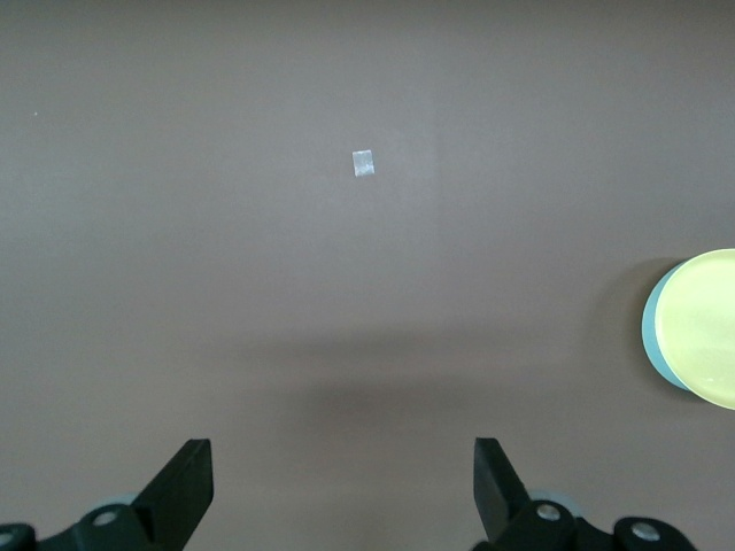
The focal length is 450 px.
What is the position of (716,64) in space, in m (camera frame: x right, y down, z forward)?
(0.409, -0.256, 0.525)

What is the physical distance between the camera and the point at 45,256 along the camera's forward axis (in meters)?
0.57

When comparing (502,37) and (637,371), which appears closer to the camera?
(502,37)

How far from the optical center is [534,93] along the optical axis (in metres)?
0.54

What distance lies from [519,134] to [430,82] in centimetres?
12.6

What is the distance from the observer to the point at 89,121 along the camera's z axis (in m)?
0.55

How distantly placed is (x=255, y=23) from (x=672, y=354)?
65.8cm

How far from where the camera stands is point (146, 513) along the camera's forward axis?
113mm

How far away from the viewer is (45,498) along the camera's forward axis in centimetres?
61.4

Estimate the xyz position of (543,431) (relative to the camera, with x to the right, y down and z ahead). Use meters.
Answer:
(0.228, 0.199, 0.585)

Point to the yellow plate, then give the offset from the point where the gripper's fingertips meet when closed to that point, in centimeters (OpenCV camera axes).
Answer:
[710, 327], offset (43.4, -0.3, 38.7)

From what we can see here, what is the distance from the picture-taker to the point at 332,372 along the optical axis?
22.98 inches

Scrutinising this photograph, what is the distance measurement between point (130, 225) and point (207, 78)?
20.9 cm

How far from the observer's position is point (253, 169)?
0.56 metres

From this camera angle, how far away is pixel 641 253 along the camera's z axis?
555mm

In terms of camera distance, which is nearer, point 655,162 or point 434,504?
point 655,162

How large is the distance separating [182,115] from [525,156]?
1.402 ft
